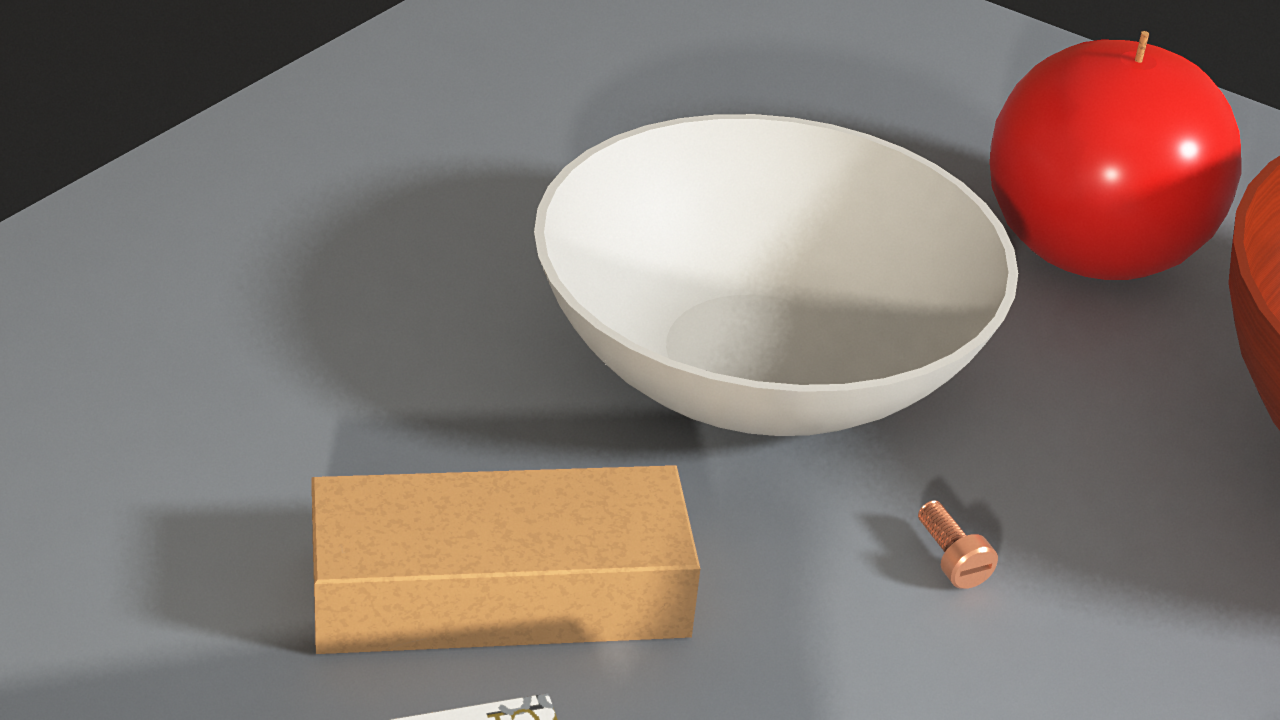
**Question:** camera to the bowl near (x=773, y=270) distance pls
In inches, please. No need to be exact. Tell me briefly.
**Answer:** Approximately 29 inches.

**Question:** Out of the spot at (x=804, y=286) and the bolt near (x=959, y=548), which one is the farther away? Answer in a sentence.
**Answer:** It's the spot at (x=804, y=286).

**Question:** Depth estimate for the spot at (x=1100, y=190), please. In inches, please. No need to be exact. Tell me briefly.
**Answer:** About 28 inches.

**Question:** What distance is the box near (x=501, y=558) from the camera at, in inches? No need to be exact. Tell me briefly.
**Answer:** Looks like 23 inches.

